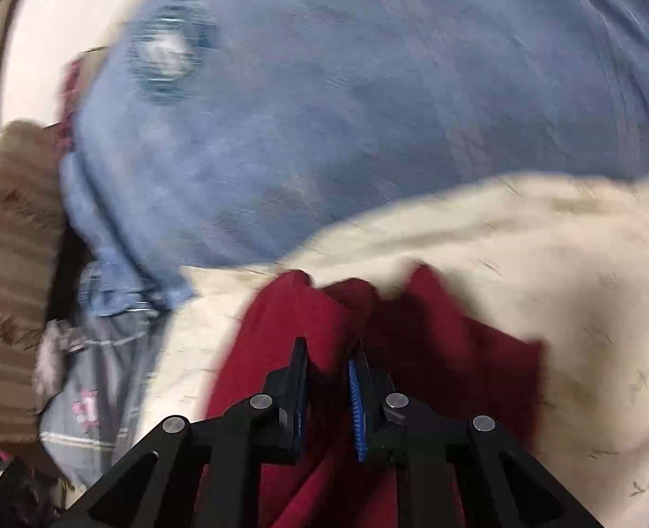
I need to know which is nearer the camera, pixel (535, 411) or pixel (408, 148).
pixel (535, 411)
Please tell me the depth of pixel (126, 302) as seen from the camera. I need it in cm. Digits only.
48.2
Which of pixel (199, 334) or pixel (328, 278) is the shorter distance from the camera?
pixel (328, 278)
Has pixel (398, 120) got more than 9cm of space between it and the camera? Answer yes or no.
yes
At what distance from the camera does pixel (322, 122) appear? I need it in cm. Digits only.
24.0
